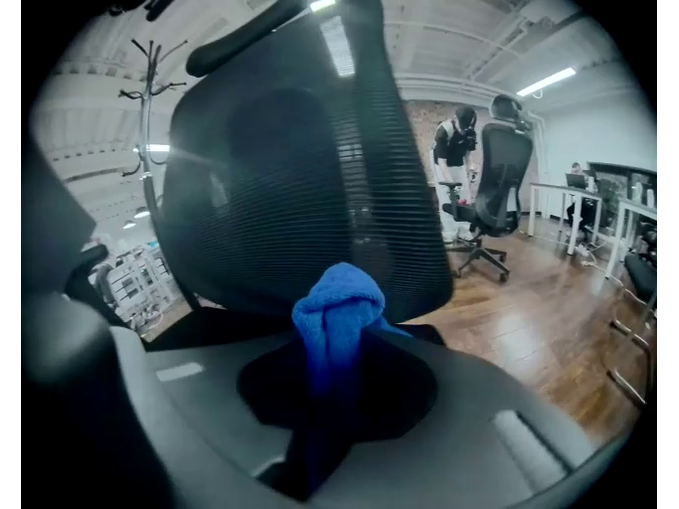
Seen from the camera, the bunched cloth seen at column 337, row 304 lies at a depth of 3.3 inches.
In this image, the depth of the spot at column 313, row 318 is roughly 3.1 inches.
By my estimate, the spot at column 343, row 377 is 2.9 inches from the camera.
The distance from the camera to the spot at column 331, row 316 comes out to 3.2 inches.
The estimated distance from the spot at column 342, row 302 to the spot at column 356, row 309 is 0.4 inches.
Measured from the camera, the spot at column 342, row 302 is 3.3 inches away.
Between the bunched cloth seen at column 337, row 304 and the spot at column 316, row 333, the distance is 0.8 inches.
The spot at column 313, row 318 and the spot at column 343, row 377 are 1.6 inches apart.
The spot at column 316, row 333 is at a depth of 3.1 inches.
